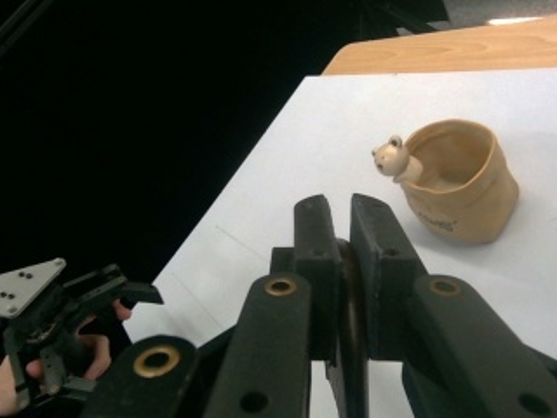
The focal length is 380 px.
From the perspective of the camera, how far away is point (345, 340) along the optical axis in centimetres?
8.3

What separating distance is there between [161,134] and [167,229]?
0.310 meters

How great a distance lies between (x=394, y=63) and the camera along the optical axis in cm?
54.5

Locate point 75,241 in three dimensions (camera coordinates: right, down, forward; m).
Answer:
(-0.587, 0.094, 1.139)

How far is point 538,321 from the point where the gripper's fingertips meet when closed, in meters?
0.217

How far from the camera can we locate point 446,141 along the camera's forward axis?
30.2 centimetres

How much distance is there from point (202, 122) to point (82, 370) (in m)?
0.973

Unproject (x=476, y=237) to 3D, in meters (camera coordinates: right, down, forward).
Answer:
(0.155, 0.022, 0.285)

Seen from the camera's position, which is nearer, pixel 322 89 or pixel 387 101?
pixel 387 101

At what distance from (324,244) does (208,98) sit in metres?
1.234

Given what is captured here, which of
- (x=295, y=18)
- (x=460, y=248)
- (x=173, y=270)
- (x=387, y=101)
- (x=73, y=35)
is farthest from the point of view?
(x=295, y=18)

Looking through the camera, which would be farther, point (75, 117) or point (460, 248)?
point (75, 117)

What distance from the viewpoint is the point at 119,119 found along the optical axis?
1.115 metres

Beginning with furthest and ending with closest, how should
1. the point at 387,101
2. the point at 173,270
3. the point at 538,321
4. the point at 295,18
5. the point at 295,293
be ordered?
1. the point at 295,18
2. the point at 173,270
3. the point at 387,101
4. the point at 538,321
5. the point at 295,293

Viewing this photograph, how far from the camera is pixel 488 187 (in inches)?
9.89

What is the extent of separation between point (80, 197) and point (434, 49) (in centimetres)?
100.4

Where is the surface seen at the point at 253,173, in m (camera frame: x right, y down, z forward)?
(-0.038, -0.055, 0.591)

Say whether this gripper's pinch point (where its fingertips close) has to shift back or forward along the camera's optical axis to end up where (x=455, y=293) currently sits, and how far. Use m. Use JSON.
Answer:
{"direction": "back", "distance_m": 0.043}

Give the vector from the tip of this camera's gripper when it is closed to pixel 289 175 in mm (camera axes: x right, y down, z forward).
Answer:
(0, -53, 415)

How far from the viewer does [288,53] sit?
53.13 inches

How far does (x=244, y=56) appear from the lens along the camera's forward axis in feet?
4.169

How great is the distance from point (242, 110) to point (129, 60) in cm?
38.2

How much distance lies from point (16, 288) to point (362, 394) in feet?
1.157

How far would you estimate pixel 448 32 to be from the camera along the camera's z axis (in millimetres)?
504

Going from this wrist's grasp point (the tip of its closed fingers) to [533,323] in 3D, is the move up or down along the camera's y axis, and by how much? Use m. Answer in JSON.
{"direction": "down", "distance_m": 0.071}

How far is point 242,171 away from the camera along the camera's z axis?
61.4 cm

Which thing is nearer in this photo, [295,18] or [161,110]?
[161,110]
